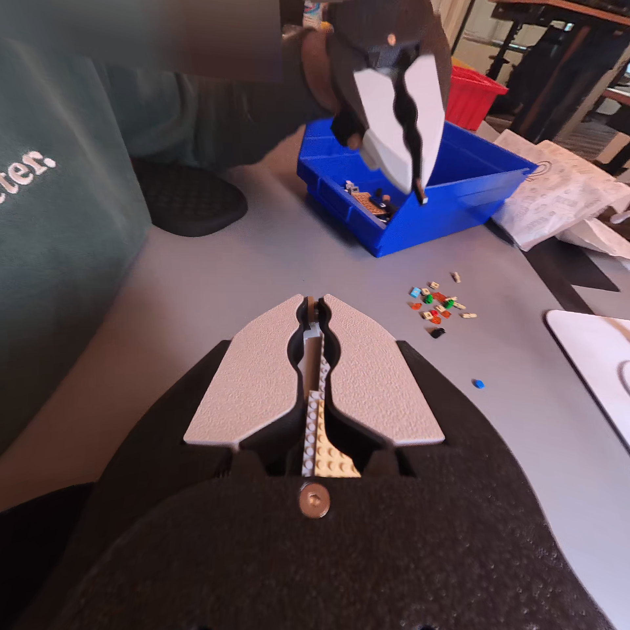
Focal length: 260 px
Tell me if the surface at (262,422) is farther away than the surface at (49,544). Answer: no
The surface at (531,244) is further than the surface at (231,533) by how much in meters? Answer: 0.369m
Quick one: depth of the surface at (448,115) in meters? Answer: 0.748m
Q: distance between the surface at (531,244) and the surface at (262,422) in meters? Answer: 0.514m
Assess if the surface at (85,159) is at a larger distance from the camera than the surface at (48,481). Answer: yes
